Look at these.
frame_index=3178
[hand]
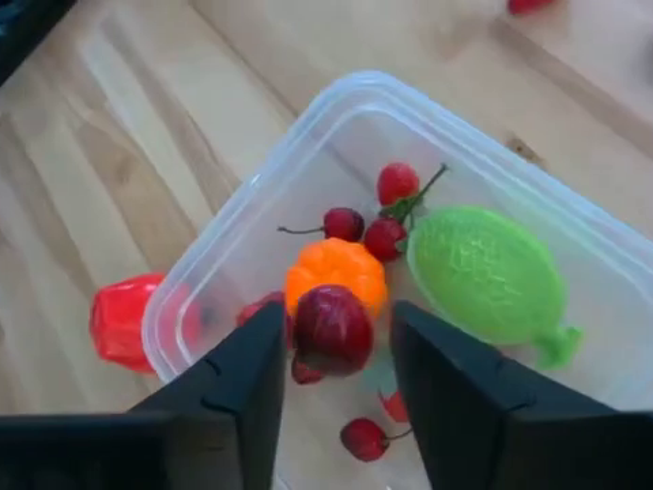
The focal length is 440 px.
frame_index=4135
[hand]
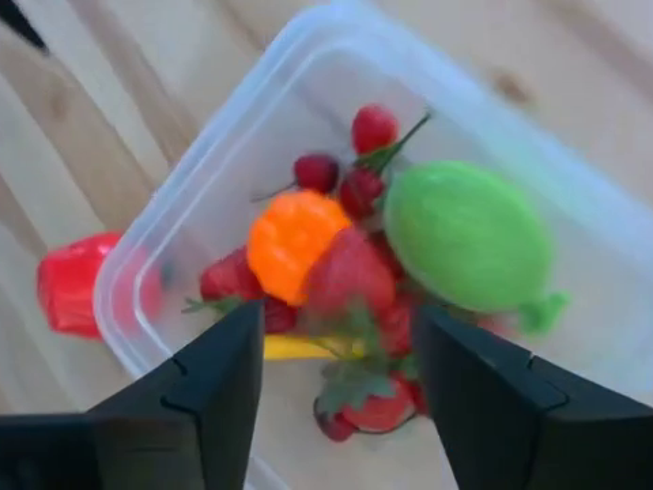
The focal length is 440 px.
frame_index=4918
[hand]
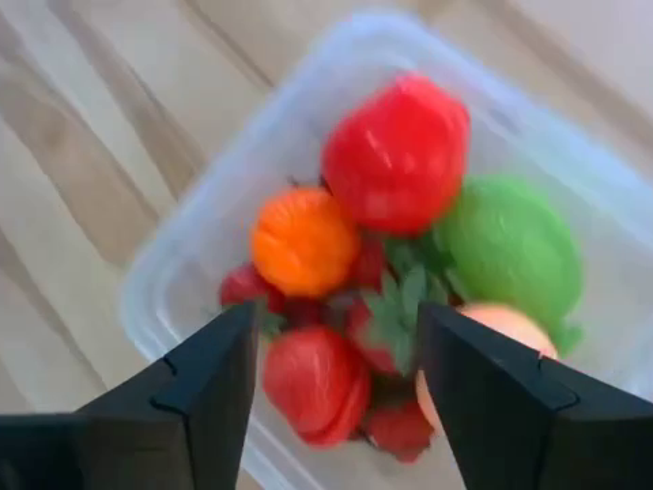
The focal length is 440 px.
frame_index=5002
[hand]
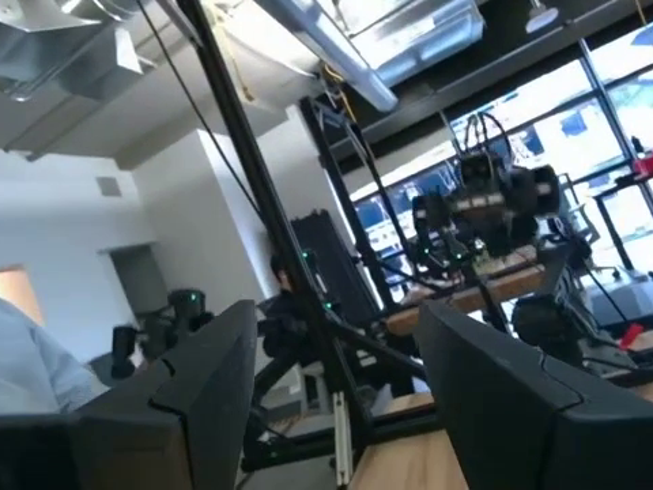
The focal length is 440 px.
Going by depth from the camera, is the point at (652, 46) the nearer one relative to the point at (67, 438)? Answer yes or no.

no

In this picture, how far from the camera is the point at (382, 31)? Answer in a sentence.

The depth of the point at (382, 31) is 3.860 m.

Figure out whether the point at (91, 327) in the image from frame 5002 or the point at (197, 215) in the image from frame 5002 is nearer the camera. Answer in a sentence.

Of the point at (197, 215) in the image from frame 5002 and the point at (91, 327) in the image from frame 5002, the camera is closer to the point at (91, 327) in the image from frame 5002.

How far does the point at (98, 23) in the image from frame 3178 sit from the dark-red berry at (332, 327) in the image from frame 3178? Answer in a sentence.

The distance from the dark-red berry at (332, 327) in the image from frame 3178 to the point at (98, 23) in the image from frame 3178 is 0.392 m.

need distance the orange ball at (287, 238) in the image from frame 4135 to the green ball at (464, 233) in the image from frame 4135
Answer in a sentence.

The orange ball at (287, 238) in the image from frame 4135 and the green ball at (464, 233) in the image from frame 4135 are 0.074 m apart.

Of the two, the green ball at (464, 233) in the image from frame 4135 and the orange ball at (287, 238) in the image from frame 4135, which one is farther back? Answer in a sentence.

Out of the green ball at (464, 233) in the image from frame 4135 and the orange ball at (287, 238) in the image from frame 4135, the one further from the camera is the orange ball.

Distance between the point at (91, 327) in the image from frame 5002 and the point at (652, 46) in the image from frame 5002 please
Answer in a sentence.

The estimated distance from the point at (652, 46) in the image from frame 5002 to the point at (91, 327) in the image from frame 5002 is 5.619 m.

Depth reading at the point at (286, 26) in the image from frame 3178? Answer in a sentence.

The depth of the point at (286, 26) in the image from frame 3178 is 0.304 m.

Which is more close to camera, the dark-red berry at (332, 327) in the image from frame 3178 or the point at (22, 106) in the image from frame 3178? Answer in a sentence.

In the depth comparison of the dark-red berry at (332, 327) in the image from frame 3178 and the point at (22, 106) in the image from frame 3178, the closer one is the dark-red berry at (332, 327) in the image from frame 3178.

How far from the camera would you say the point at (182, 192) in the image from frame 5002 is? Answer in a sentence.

As far as I can tell, the point at (182, 192) in the image from frame 5002 is 4.436 m from the camera.

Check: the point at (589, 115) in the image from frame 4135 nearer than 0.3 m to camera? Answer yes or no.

yes

